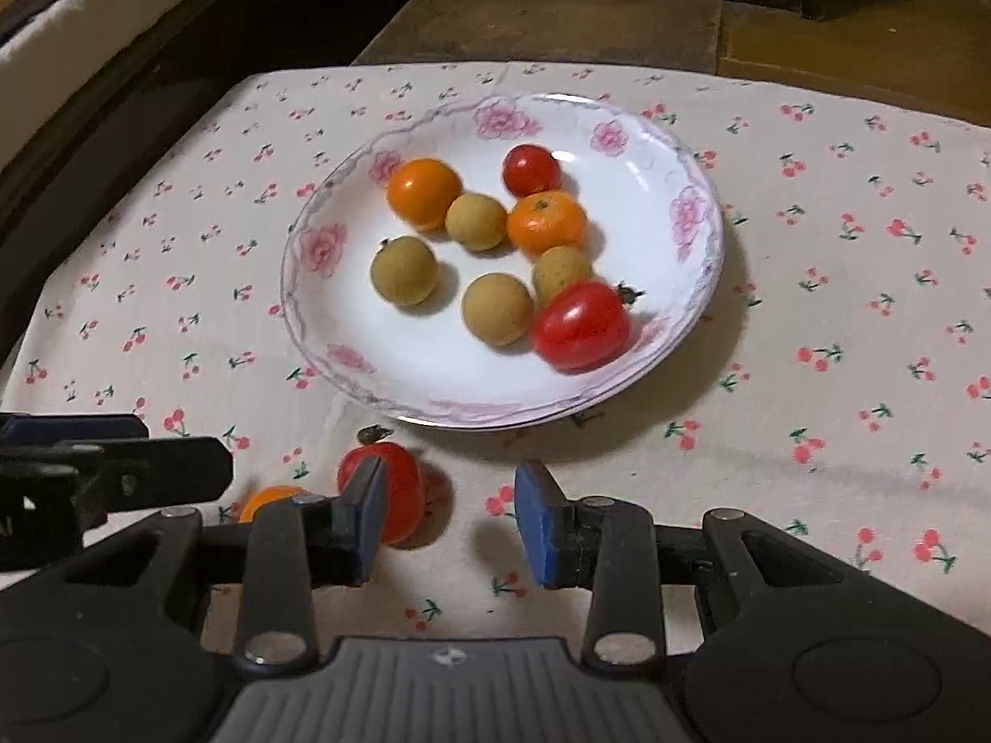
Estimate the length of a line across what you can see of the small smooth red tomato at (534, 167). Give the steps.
Physical size ≈ 2.6 cm
Edge pixels: (503, 175), (558, 162)
Size in the image = √((558 - 503)² + (175 - 162)²) = 57 px
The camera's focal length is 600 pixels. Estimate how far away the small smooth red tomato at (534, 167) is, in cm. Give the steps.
Distance = focal length · physical size / size in the image = 600 · 2.6 / 57 = 27.4 cm
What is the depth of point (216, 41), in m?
0.436
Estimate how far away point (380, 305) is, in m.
0.265
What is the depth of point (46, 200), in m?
0.333
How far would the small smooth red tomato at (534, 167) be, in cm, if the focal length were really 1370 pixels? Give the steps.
Distance = focal length · physical size / size in the image = 1370 · 2.6 / 57 = 62.5 cm
